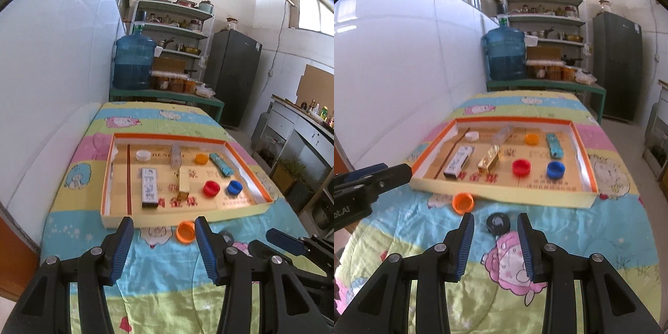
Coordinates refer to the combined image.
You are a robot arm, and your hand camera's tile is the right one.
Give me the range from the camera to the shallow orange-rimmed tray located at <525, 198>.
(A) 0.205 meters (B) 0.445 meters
A

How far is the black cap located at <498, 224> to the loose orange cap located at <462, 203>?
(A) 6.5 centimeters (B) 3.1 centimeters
A

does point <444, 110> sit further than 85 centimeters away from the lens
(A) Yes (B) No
B

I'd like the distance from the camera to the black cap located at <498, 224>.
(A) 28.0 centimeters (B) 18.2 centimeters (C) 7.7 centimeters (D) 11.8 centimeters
B

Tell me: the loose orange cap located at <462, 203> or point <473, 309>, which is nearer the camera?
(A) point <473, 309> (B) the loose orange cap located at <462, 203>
A

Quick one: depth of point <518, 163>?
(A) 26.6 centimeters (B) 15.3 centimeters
A

